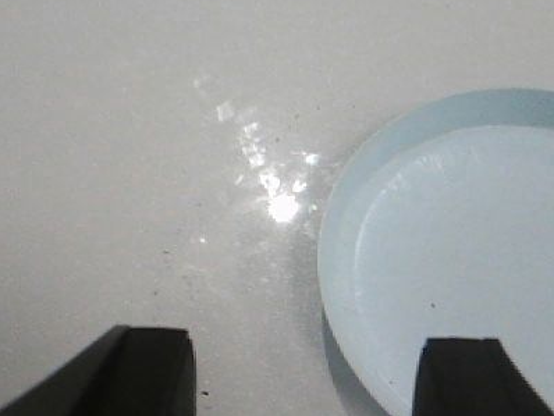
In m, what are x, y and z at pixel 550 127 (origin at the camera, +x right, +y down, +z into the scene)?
(0.140, -0.041, 0.345)

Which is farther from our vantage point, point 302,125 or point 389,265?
point 302,125

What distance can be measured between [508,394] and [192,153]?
0.272 m

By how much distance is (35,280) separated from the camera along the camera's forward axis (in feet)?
1.055

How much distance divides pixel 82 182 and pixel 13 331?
7.9 centimetres

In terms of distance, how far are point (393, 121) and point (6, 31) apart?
0.228 meters

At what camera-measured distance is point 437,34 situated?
38.1 cm

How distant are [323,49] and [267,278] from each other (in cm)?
14.2

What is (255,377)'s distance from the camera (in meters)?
0.291

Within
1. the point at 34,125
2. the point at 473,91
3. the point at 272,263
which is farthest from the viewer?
the point at 34,125

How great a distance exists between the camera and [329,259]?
31.5cm

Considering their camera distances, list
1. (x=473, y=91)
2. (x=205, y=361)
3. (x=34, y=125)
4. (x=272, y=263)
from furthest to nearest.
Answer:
(x=34, y=125) > (x=473, y=91) > (x=272, y=263) > (x=205, y=361)

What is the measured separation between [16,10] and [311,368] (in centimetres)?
27.5

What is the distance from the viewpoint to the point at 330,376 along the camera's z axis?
0.289 meters

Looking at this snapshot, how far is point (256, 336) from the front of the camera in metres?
0.300

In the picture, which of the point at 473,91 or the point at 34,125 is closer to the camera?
the point at 473,91

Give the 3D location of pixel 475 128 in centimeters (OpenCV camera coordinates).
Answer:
(10.2, -4.1, 34.7)

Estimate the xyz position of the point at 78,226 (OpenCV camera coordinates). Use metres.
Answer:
(-0.095, 0.009, 0.334)

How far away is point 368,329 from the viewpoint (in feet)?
0.976

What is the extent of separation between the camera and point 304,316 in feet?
0.993

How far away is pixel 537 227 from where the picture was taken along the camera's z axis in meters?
0.316

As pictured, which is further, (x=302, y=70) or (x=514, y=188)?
(x=302, y=70)

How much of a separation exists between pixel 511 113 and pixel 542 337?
121 mm
